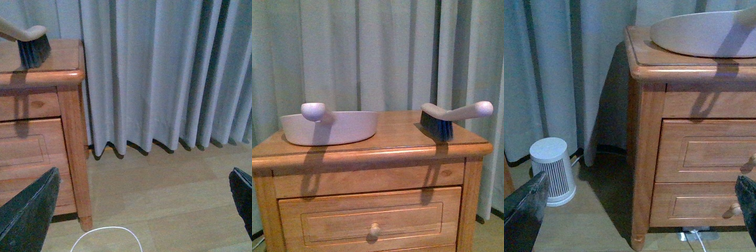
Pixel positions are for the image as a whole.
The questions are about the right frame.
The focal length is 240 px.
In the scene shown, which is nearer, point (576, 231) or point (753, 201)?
point (753, 201)

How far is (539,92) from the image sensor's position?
772 millimetres

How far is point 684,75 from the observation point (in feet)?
1.134

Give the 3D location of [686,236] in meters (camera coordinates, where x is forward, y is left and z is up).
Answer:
(0.660, -0.159, -0.315)

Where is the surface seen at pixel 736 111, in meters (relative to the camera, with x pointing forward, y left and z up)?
(0.398, -0.177, 0.024)

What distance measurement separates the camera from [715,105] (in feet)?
1.278

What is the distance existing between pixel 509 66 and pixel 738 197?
746mm

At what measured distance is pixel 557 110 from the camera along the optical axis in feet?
2.507

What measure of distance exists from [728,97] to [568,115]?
1.792 feet

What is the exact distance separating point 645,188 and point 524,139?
0.540 meters

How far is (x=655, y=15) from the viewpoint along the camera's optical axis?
2.131 feet

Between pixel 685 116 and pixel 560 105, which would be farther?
pixel 560 105

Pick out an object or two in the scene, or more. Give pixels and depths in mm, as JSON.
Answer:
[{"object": "nightstand", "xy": [716, 105], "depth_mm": 390}]

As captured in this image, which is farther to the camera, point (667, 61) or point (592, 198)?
point (592, 198)

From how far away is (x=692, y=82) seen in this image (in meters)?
0.356

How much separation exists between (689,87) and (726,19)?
0.107 m

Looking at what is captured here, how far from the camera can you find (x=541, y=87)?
0.744 meters

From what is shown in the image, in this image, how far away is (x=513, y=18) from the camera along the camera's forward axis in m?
0.652
